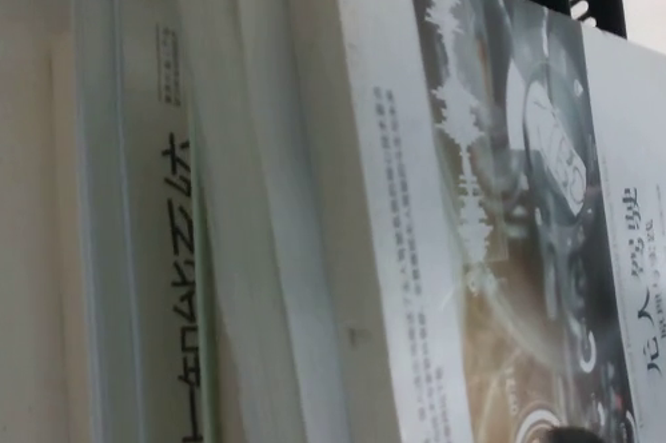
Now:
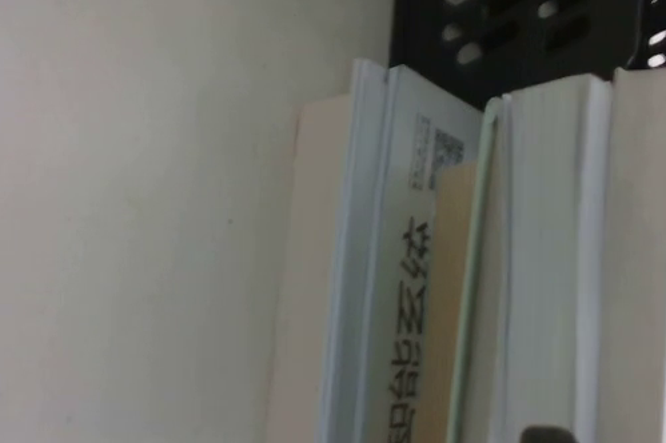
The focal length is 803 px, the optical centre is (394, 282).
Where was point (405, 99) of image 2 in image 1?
[135, 11]
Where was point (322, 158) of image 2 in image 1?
[68, 90]
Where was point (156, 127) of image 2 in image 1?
out of view
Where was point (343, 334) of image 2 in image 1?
[101, 261]
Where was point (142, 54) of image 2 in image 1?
out of view
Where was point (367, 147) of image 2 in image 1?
[96, 64]
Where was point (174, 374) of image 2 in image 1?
out of view
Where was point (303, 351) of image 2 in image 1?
[79, 292]
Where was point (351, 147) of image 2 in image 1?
[77, 67]
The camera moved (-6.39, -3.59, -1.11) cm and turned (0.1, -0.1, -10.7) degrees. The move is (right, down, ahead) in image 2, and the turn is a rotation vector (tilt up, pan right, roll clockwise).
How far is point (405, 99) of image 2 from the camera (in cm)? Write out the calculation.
Same point in image 1: (135, 11)
Lens distortion: small
Corrected for the turn = (135, 11) rotated by (-0.1, 0.1, 10.7) degrees = (191, -30)
Parallax in x = 191 - 405 = -214 px
Pixels from centre = 191 - 394 = -203 px
Depth = (focal length · move right - pixels from centre · move ahead) / parallax = (803 · (-6.39) - (-203) · (-1.11)) / (-214) = (-5131.17 - 225.33) / (-214) = -5356.5 / (-214) = 25.0 cm
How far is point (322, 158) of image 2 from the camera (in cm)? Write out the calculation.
Same point in image 1: (68, 90)
Lens distortion: small
Corrected for the turn = (68, 90) rotated by (-0.1, 0.1, 10.7) degrees = (111, 35)
Parallax in x = 111 - 322 = -211 px
Pixels from centre = 111 - 394 = -283 px
Depth = (focal length · move right - pixels from centre · move ahead) / parallax = (803 · (-6.39) - (-283) · (-1.11)) / (-211) = (-5131.17 - 314.13) / (-211) = -5445.3 / (-211) = 25.8 cm
